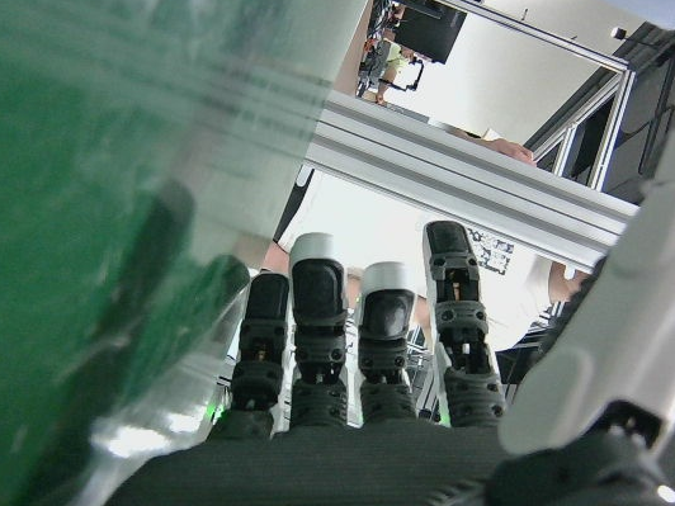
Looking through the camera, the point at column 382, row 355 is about 0.204m away.
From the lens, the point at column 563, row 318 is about 0.081m away.
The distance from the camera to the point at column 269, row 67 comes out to 0.127m.
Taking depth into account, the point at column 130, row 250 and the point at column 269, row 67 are 0.060m apart.
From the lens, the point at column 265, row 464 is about 0.099m away.
